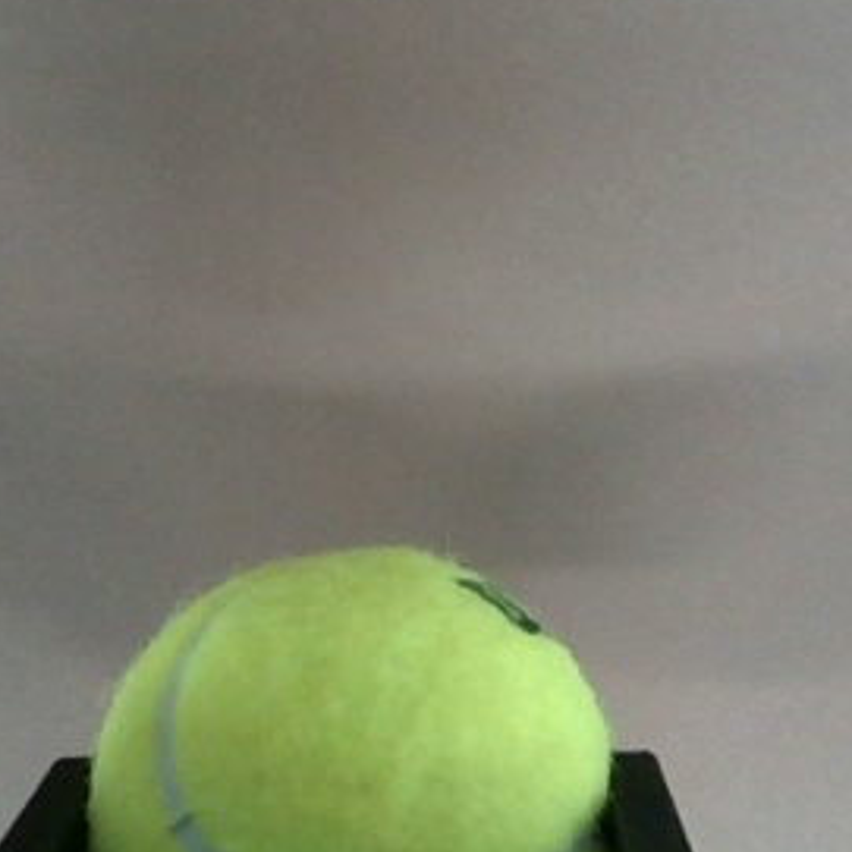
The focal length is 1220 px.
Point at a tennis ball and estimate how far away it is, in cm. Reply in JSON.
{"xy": [353, 762], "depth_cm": 12.6}
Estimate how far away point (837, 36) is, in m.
0.168
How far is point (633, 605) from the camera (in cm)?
22.1
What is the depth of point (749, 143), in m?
0.176
